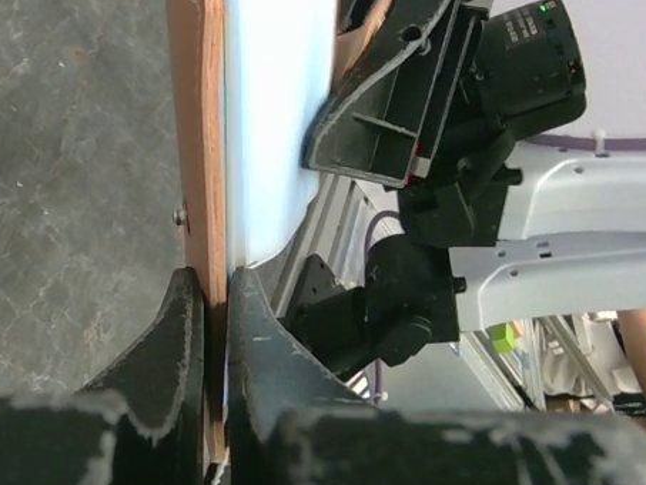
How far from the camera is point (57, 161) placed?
15.53 inches

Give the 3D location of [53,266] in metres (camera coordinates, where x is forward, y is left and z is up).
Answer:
(0.360, 0.166, -0.015)

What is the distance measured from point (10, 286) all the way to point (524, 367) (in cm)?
94.6

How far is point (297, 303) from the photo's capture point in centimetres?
57.2

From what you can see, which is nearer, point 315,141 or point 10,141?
point 315,141

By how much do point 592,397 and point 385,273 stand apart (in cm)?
121.1

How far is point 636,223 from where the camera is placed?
16.57 inches

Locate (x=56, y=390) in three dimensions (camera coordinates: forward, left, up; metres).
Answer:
(0.331, 0.149, -0.083)

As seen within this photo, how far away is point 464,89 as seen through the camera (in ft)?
1.19

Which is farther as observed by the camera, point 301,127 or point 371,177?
point 371,177

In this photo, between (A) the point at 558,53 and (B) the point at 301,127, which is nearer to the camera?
(B) the point at 301,127

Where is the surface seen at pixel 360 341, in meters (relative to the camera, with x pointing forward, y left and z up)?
(0.521, -0.028, -0.080)

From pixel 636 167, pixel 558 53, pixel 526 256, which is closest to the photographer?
pixel 558 53

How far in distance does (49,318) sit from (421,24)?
256 mm

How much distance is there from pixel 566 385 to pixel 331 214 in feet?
3.24

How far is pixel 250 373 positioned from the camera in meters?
0.09

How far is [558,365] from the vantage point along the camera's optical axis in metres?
1.47

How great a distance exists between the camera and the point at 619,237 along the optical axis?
0.46 meters

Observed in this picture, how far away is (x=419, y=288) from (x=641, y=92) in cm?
40.2

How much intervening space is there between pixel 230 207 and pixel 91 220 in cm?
31.8

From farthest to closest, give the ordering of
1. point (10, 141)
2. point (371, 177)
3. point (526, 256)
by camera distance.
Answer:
1. point (526, 256)
2. point (10, 141)
3. point (371, 177)

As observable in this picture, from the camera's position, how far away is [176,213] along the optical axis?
0.47m

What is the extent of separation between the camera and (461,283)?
47.1 centimetres
